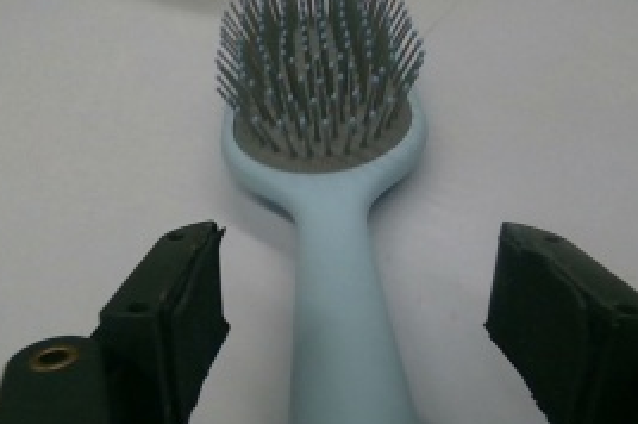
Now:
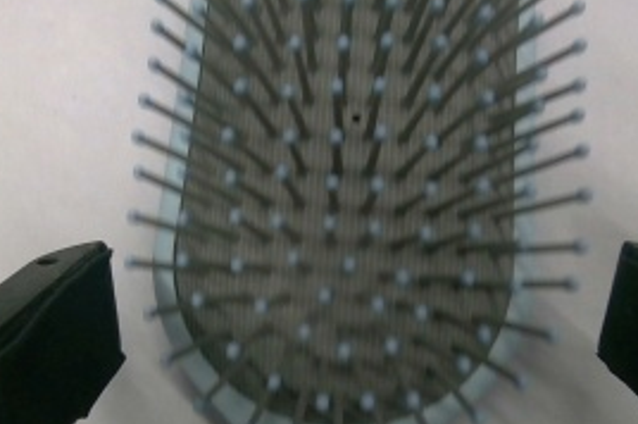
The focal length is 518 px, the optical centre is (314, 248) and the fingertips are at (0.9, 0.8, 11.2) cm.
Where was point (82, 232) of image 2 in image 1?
[191, 212]
